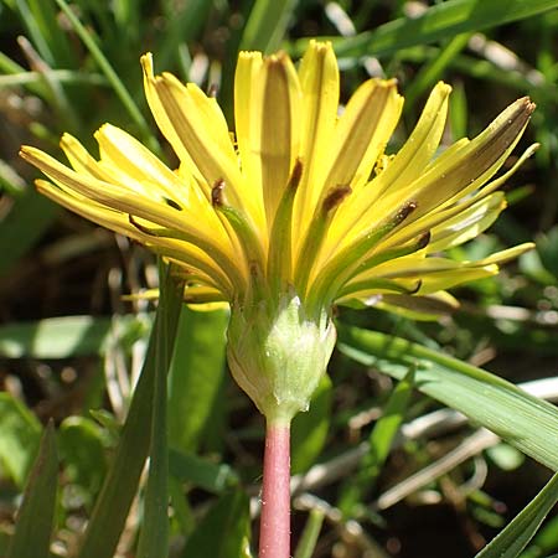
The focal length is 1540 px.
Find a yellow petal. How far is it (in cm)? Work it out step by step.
Position in the image: (315, 124)
Edges: (298, 228), (323, 42)
Apparent size = √((323 − 298)² + (228 − 42)²) = 188 px
True size ≈ 1.2 cm
Distance from the camera = focal length × true size / apparent size = 1540 × 1.2 / 188 = 9.8 cm
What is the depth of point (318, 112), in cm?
10.2
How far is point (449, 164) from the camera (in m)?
0.105
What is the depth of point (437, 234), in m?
0.116
